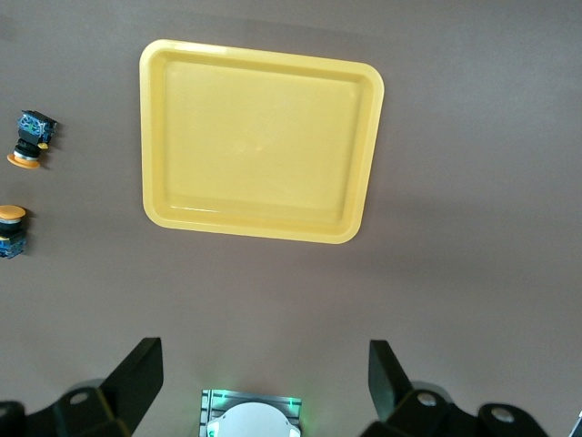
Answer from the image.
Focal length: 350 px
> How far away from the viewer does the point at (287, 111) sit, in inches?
Approximately 20.3 in.
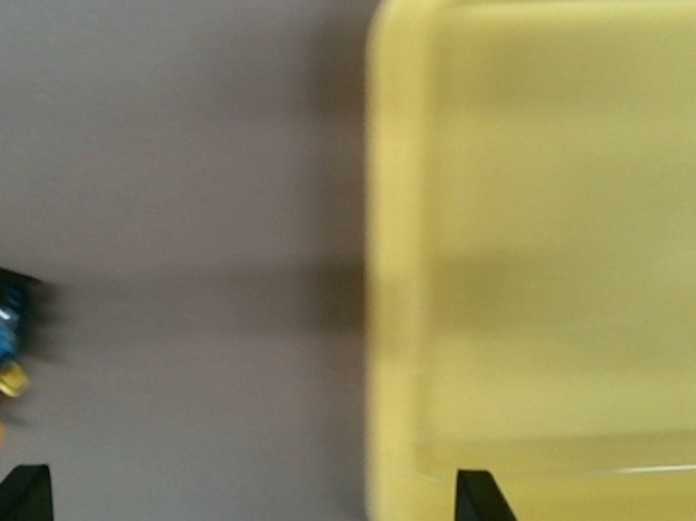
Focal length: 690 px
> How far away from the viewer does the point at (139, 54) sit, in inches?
Approximately 9.5 in.
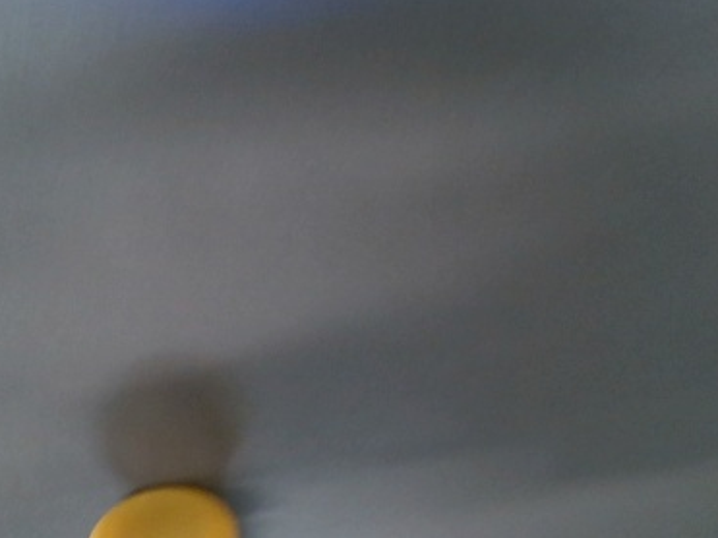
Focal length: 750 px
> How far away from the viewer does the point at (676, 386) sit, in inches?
Approximately 7.8 in.
